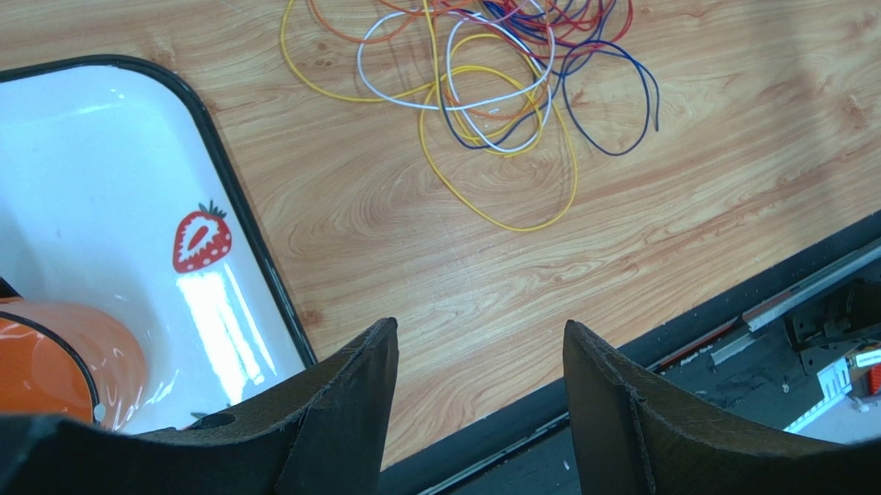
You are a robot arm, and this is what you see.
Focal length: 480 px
lateral offset of the tray at x=112, y=157 from the gripper fingers, in mm? Roughly is fine.
208mm to the left

lateral offset of the orange cup at x=56, y=368 from the gripper fingers, in mm? Roughly is fine.
170mm to the left

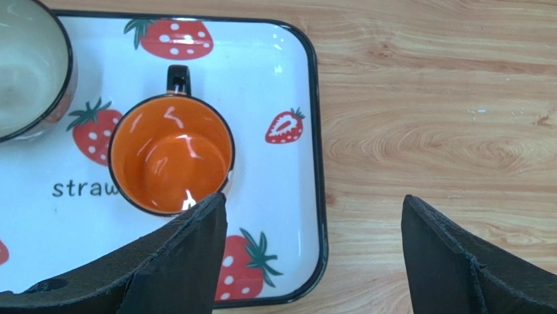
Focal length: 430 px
lateral offset of the strawberry tray at x=285, y=59 from the gripper fingers, in mm? Roughly is fine.
33mm to the left

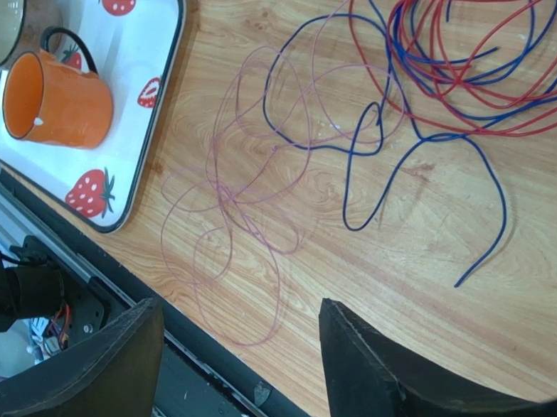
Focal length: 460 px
lateral offset of the orange mug at x=59, y=101 from the gripper fingers, in mm? Roughly is fine.
182mm to the left

